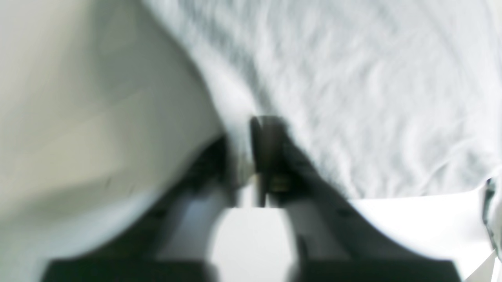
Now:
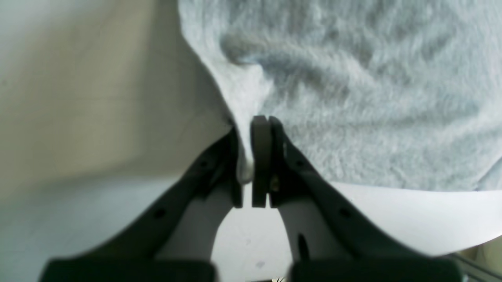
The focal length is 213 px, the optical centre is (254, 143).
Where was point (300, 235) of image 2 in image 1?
on the gripper
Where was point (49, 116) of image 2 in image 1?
out of view
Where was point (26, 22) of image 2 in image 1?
out of view
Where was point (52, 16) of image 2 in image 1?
out of view
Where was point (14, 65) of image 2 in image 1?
out of view
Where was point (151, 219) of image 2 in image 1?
on the gripper
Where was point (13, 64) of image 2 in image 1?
out of view
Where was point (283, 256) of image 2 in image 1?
out of view
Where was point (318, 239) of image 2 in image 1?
on the gripper
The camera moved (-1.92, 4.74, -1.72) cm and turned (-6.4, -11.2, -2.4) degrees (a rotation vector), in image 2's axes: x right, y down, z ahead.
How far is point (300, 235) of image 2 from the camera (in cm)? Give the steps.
Same point in image 1: it moves with the camera, so can't triangulate
Depth ≈ 8.0 cm
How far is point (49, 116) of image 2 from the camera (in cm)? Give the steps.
Same point in image 1: out of view, so can't triangulate
Depth ≈ 9.8 cm
